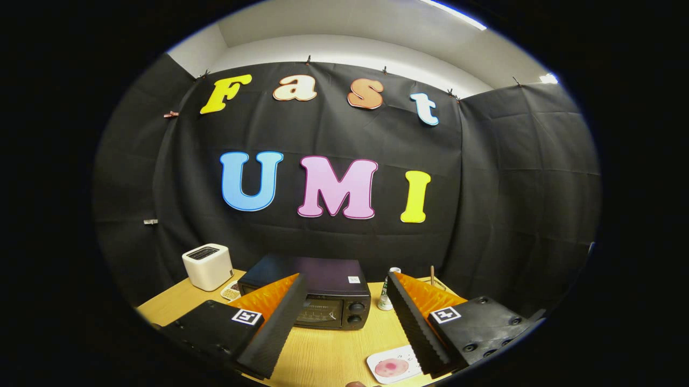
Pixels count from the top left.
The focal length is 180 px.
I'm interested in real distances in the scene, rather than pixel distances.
The Euclidean distance from the spot at [202, 227] to the spot at [378, 271] measures 96.8 centimetres.
The Euclidean distance from the spot at [222, 234] to the spot at [225, 229] measures 3.9 centimetres.
The Euclidean distance from the spot at [227, 193] to the spot at [317, 177] measures 45.6 centimetres.
From the lens, the spot at [202, 227] is about 67.6 centimetres away.
Looking through the camera, the spot at [317, 177] is about 78.7 centimetres away.
